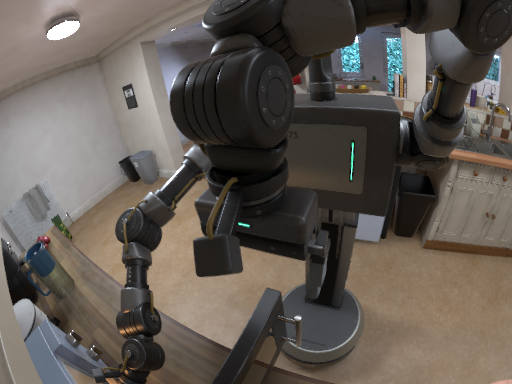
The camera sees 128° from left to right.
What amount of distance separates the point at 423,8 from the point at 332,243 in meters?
0.878

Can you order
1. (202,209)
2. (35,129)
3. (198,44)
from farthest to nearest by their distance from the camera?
1. (198,44)
2. (35,129)
3. (202,209)

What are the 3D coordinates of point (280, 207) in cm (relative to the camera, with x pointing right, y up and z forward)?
(2.0, -1.3, 18.7)

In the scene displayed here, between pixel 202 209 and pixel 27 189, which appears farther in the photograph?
pixel 27 189

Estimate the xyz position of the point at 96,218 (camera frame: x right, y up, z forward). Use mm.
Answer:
(-2392, -397, 2862)

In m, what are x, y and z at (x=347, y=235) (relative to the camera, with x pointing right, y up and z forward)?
(0.355, -0.169, 0.835)

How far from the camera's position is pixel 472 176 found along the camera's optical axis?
1.114 metres

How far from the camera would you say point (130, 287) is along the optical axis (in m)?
0.422

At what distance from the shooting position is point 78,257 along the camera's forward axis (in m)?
0.837

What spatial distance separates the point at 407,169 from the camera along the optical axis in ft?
6.170

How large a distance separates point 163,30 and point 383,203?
291.9 centimetres

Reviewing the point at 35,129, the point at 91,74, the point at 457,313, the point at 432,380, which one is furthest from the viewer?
the point at 91,74

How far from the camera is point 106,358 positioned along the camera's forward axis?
44.5 centimetres

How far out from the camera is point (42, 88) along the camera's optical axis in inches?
81.47

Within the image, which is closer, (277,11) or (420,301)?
(277,11)

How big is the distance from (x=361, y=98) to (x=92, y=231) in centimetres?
337.0

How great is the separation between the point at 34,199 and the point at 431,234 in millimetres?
4599

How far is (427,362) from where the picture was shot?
2.784ft

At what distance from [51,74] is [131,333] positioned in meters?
3.843

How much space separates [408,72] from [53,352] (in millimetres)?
2428

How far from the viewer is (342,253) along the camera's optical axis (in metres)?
0.897

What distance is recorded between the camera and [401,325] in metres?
1.129

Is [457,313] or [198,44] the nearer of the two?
[457,313]
